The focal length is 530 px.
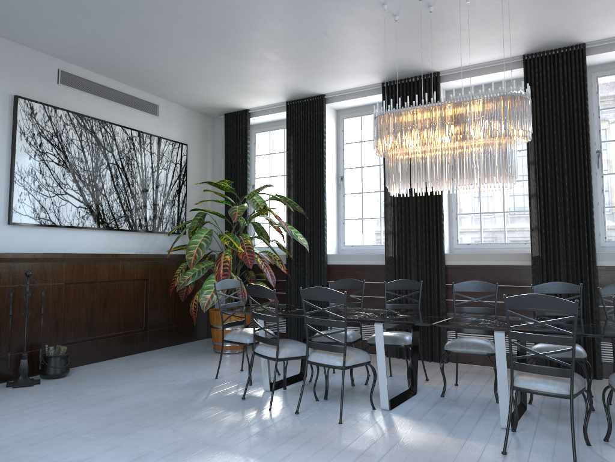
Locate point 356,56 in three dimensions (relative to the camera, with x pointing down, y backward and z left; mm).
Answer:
(-1635, -5704, -525)

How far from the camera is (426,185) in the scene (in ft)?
20.2

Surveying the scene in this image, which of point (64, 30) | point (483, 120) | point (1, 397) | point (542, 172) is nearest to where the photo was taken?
point (483, 120)

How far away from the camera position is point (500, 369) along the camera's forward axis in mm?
3603

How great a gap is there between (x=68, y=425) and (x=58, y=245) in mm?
2423

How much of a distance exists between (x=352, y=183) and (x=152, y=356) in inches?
132

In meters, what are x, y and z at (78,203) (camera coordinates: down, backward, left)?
(-0.07, -5.86, 2.52)

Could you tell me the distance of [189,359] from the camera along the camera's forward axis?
6.16 metres

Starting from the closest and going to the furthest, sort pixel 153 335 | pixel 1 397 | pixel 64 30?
pixel 1 397 < pixel 64 30 < pixel 153 335

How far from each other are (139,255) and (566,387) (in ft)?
16.4

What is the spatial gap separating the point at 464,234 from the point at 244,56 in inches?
128

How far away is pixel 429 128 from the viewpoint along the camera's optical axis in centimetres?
416

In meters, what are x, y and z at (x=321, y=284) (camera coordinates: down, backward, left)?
(0.95, -6.81, -0.18)

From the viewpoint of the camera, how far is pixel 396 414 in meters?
3.99

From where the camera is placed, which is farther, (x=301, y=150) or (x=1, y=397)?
(x=301, y=150)

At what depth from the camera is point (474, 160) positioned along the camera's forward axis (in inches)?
168

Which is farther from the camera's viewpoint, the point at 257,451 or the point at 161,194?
the point at 161,194

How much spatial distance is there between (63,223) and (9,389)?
5.66 ft

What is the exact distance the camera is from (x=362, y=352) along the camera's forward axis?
4073mm

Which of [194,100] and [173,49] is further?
[194,100]

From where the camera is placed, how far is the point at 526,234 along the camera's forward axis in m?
5.94

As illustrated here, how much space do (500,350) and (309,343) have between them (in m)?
1.37

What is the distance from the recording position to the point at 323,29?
502 cm
